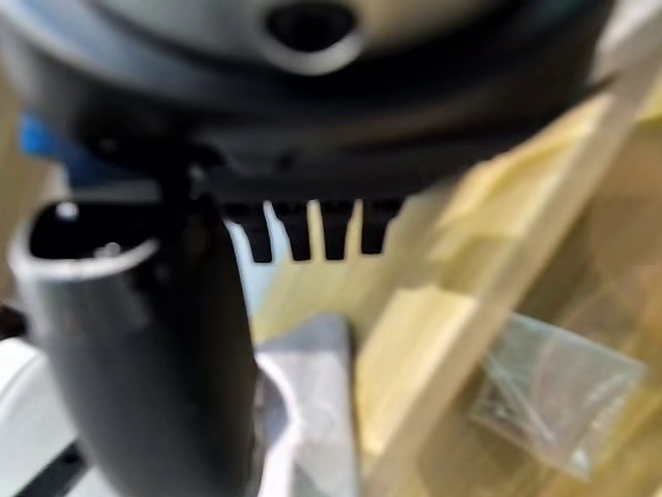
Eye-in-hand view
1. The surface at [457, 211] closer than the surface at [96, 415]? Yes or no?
No
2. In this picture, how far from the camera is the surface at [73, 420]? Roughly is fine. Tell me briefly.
The surface at [73, 420] sits about 0.07 m away.
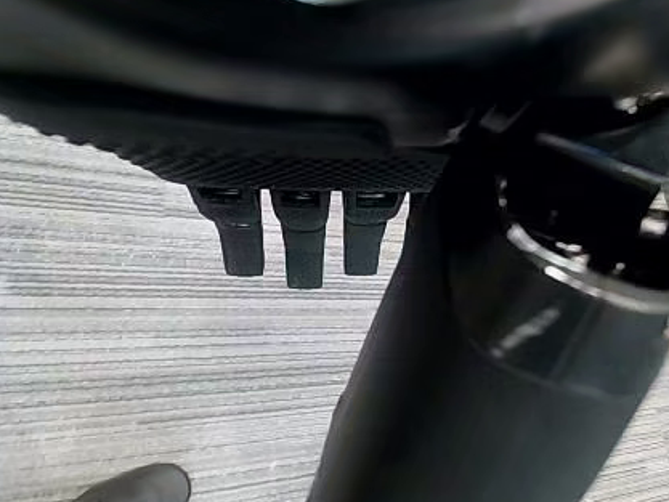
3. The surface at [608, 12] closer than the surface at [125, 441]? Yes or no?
Yes
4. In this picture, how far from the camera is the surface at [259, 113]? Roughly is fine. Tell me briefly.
The surface at [259, 113] sits about 0.06 m away.
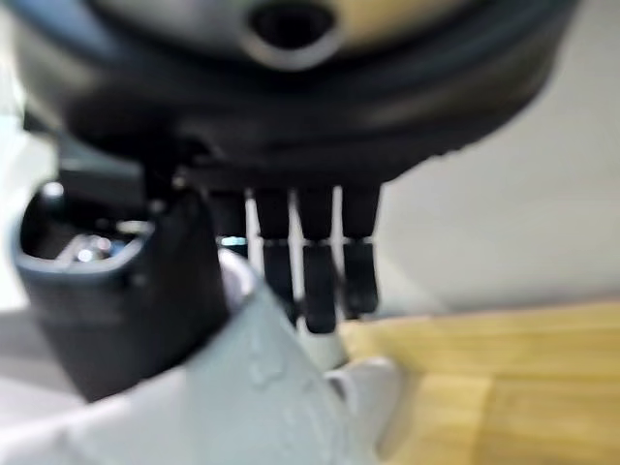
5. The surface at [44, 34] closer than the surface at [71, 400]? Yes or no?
Yes
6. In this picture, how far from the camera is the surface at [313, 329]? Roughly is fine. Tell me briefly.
The surface at [313, 329] sits about 0.13 m away.
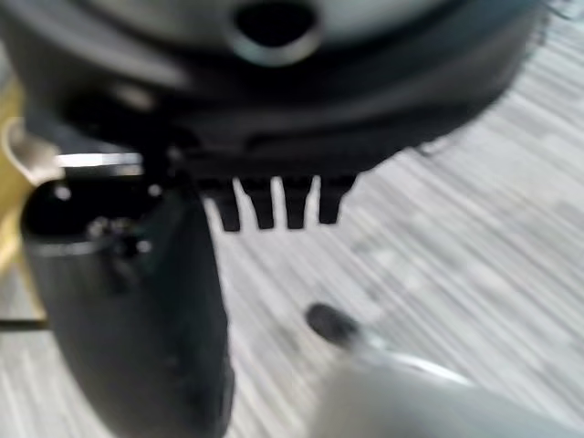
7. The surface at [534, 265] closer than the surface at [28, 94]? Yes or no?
No
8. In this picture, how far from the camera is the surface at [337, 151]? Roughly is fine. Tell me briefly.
The surface at [337, 151] sits about 0.07 m away.
